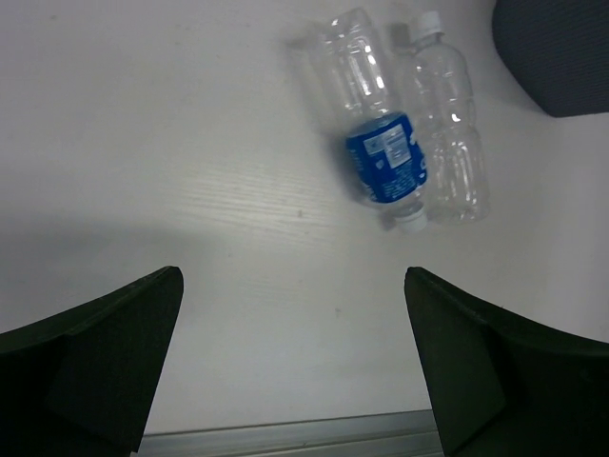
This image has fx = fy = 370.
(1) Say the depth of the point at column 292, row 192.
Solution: 349 mm, roughly.
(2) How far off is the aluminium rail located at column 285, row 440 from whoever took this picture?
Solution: Depth: 369 mm.
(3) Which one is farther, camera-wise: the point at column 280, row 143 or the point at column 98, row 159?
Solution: Probably the point at column 280, row 143.
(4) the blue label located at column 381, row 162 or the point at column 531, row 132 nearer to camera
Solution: The blue label located at column 381, row 162 is in front.
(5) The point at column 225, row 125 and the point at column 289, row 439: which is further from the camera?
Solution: The point at column 289, row 439.
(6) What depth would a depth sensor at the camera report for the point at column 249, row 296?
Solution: Estimated at 341 mm.
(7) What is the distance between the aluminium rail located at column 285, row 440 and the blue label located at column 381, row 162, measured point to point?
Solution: My estimate is 286 mm.
